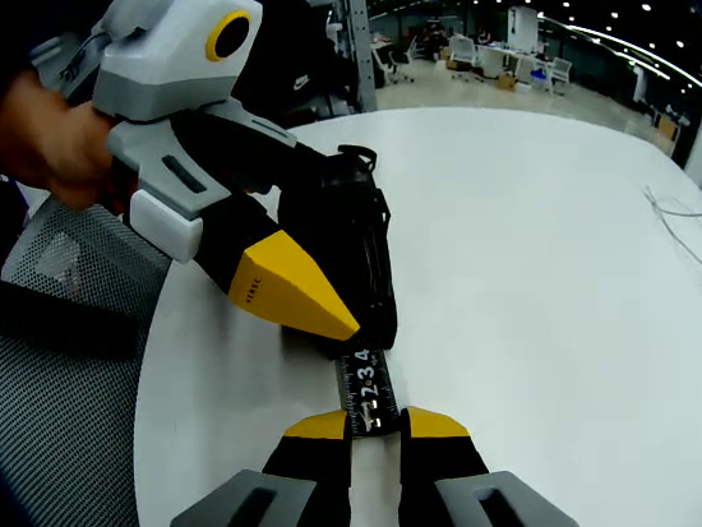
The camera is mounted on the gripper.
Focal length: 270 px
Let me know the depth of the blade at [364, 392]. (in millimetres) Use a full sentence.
Looking through the camera, the blade at [364, 392] is about 117 millimetres away.
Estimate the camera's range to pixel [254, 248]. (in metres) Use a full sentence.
Pixel [254, 248] is at a depth of 0.096 metres.
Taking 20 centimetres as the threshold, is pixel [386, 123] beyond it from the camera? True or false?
true
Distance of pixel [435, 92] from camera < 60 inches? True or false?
false
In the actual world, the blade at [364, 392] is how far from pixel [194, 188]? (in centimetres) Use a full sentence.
The straight-line distance between the blade at [364, 392] and pixel [194, 188] is 11.7 centimetres.
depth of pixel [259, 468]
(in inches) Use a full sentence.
Measured from the camera, pixel [259, 468] is 4.3 inches away.
